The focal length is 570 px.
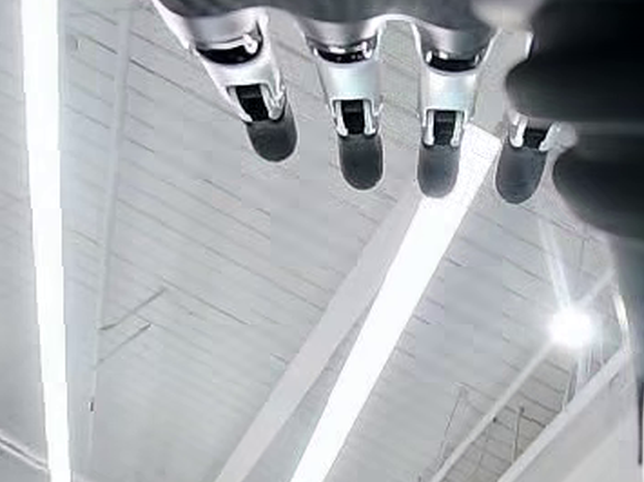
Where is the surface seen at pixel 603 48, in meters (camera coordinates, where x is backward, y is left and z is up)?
(-0.051, -0.025, 0.017)

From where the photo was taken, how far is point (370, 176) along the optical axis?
8.42 inches

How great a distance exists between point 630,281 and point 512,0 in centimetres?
3.2

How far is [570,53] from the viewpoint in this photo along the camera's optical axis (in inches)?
2.16

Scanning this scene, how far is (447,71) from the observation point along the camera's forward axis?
16.0cm

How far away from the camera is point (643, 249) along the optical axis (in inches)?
2.17

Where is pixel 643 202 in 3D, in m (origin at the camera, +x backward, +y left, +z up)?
(-0.052, -0.031, 0.004)

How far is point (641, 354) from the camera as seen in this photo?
6.3 cm

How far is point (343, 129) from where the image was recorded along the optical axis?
7.59 inches

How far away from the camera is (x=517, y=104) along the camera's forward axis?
0.065 metres

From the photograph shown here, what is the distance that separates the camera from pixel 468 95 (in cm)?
17.2

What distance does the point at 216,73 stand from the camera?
0.147 metres

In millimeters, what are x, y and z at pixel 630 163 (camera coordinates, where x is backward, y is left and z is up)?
(-54, -30, 8)
